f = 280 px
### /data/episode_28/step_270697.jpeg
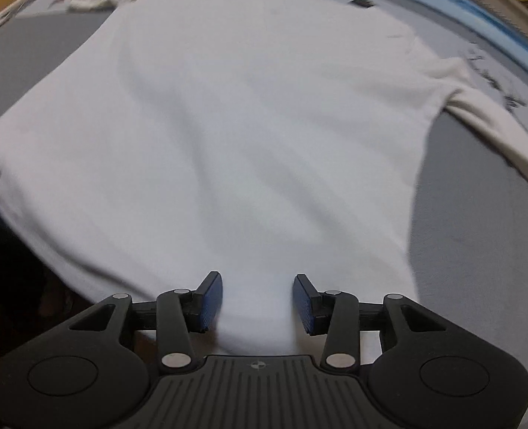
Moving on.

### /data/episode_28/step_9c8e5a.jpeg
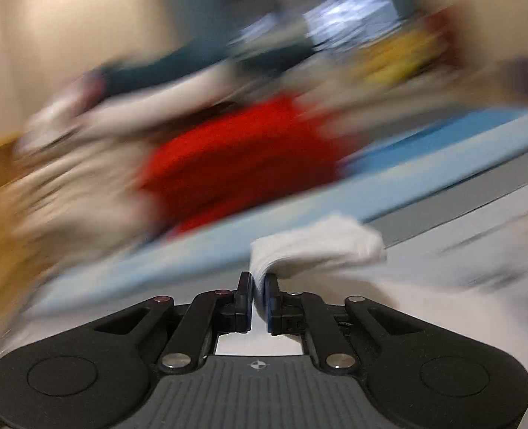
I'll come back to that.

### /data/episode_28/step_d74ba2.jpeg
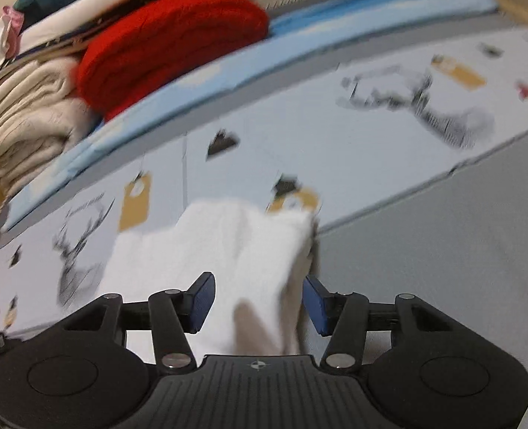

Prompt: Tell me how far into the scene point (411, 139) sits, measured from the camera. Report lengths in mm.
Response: Around 311 mm.

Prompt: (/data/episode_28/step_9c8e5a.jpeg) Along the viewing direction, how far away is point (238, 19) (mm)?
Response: Around 1627 mm.

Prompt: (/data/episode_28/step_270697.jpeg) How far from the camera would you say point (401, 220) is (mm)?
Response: Around 221 mm.

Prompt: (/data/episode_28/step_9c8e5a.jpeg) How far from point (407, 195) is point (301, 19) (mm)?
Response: Around 1742 mm.

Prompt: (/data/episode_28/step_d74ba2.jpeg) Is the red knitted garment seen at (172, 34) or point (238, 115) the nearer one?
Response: Point (238, 115).

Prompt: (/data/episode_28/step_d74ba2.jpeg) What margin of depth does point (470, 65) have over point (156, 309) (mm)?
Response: Around 278 mm.

